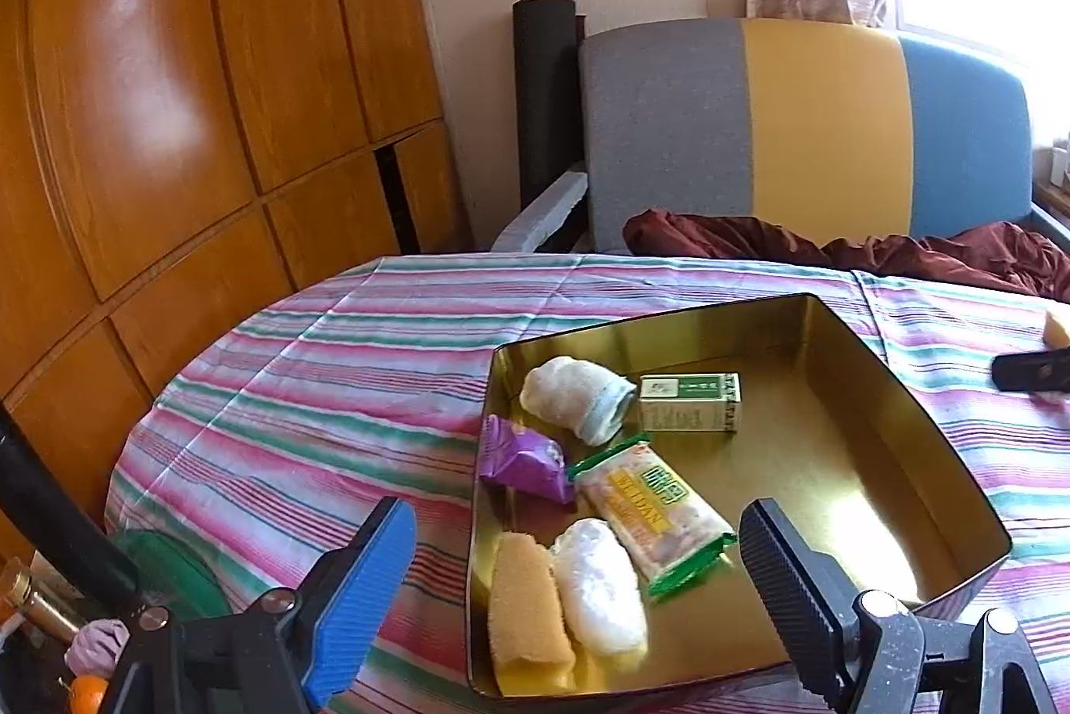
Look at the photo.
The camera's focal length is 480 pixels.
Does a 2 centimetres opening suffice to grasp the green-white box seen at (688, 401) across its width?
Nope
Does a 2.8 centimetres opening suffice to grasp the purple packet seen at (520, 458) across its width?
Nope
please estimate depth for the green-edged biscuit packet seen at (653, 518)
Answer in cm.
25.3 centimetres
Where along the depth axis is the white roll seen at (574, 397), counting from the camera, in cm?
33.1 centimetres
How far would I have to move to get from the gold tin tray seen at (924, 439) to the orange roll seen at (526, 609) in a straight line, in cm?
25.0 centimetres
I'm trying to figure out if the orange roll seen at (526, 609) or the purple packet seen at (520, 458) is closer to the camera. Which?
The orange roll
